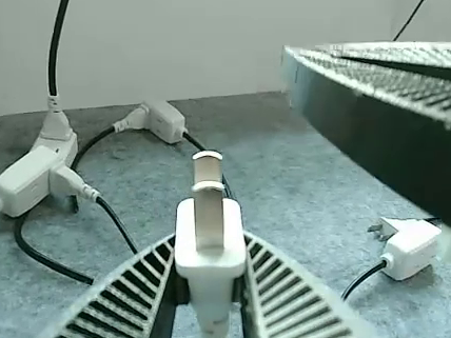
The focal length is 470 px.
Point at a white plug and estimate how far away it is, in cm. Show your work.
Pixel: (209, 227)
Edges: (175, 255), (244, 255)
Size in the image = 244 − 175 = 69 px
Real size ≈ 1.7 cm
Distance from the camera = focal length × real size ÷ size in the image = 470 × 1.7 ÷ 69 = 11.6 cm
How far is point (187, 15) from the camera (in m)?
0.494
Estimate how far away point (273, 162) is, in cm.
45.3
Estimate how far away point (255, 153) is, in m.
0.464
